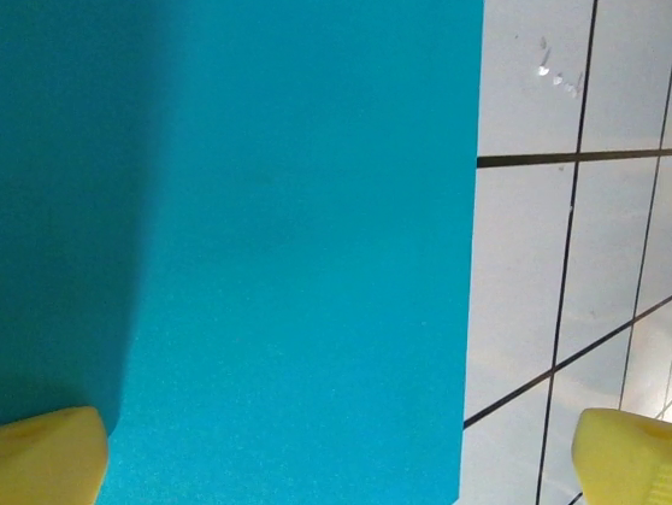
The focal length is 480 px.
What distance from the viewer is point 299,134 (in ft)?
0.37

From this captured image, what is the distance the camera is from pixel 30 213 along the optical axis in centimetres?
8.0

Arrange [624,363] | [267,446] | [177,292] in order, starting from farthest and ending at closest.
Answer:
[624,363], [267,446], [177,292]

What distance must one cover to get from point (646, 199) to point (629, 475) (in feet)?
0.77

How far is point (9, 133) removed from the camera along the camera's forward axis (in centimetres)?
7.7

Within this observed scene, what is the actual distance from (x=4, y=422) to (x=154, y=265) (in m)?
0.04

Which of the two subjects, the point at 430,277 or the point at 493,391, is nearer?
the point at 430,277

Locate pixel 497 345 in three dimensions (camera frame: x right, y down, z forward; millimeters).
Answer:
(65, 37, 190)

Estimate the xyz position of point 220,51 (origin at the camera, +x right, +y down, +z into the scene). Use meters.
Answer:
(-0.023, -0.041, 0.097)

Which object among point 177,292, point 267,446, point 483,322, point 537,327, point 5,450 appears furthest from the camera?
point 537,327

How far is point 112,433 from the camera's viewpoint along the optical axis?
0.10 m

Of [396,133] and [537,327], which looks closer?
[396,133]

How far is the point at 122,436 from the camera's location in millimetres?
97

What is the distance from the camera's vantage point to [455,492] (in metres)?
0.19

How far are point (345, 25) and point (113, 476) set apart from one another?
11.4 cm

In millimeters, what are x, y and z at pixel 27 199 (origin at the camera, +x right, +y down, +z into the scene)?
(-53, -9, 80)

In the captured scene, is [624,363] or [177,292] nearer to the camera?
[177,292]

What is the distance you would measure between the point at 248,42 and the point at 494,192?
4.07 inches

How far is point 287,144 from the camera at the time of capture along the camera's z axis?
0.11 meters

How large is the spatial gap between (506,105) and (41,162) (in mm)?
141

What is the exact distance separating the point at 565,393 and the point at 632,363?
9.5 centimetres

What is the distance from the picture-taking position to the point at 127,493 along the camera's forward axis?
0.10 m

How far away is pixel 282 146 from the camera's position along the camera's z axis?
0.11 metres
